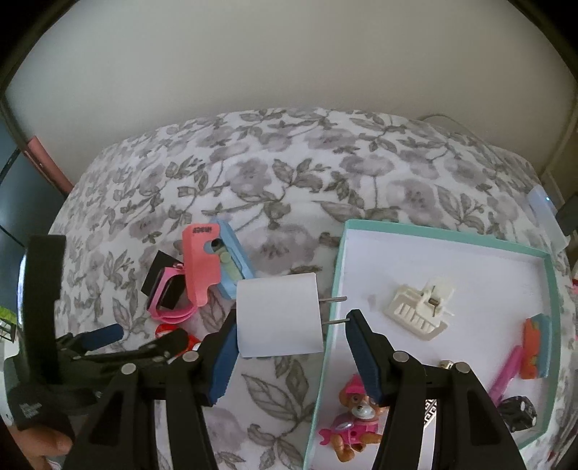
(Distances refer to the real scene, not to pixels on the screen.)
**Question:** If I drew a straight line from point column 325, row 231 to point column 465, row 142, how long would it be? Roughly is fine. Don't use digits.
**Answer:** three hundred twenty-nine millimetres

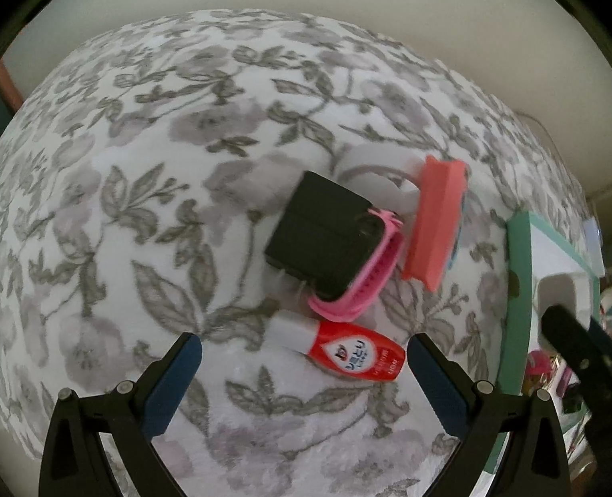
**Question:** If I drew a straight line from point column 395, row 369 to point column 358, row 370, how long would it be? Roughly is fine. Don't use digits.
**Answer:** twenty-one millimetres

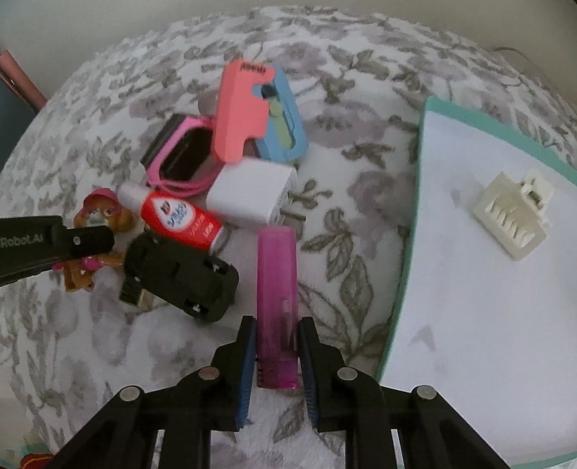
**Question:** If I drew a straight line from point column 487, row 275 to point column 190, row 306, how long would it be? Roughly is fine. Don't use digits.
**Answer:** one hundred eighty-one millimetres

